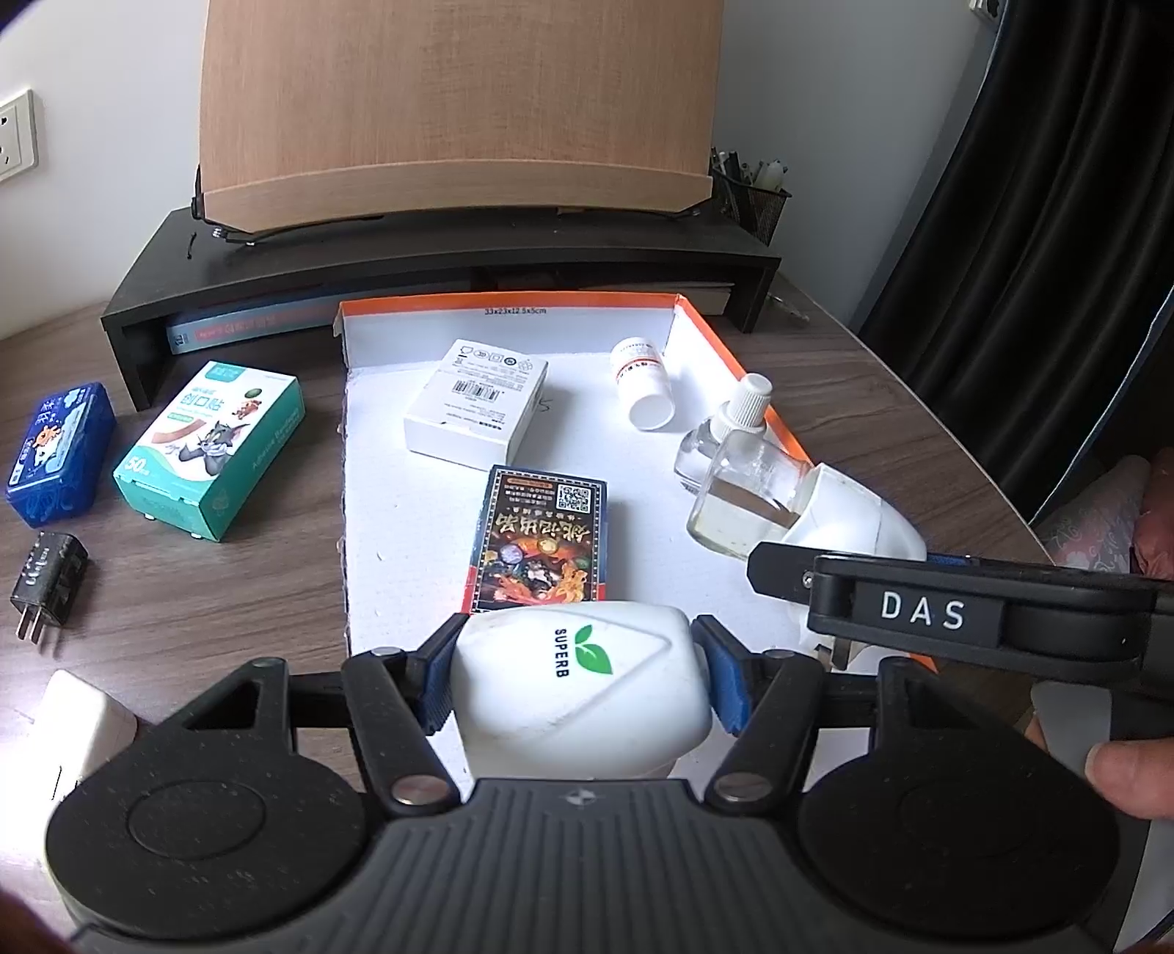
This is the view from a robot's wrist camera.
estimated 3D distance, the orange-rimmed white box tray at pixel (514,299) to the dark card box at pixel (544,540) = 17.2 centimeters
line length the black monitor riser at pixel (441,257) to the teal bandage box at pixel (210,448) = 17.4 centimeters
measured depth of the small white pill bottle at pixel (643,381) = 31.2 centimeters
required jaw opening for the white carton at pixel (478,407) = 6.2 centimeters
